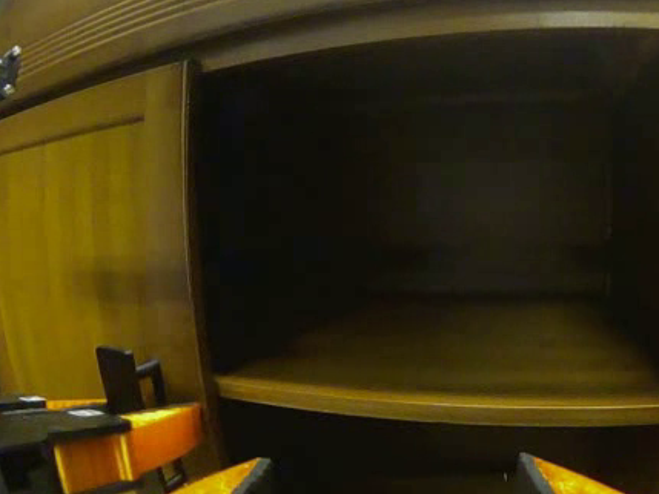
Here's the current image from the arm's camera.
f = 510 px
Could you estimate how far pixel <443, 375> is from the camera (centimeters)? 26 cm.
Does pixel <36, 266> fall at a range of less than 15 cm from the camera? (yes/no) No.
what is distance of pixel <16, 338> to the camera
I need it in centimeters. 33 cm.
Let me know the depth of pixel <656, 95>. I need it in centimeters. 24 cm.
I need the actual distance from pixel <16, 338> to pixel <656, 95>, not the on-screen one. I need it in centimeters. 49 cm.
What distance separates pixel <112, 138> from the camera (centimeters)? 27 cm.
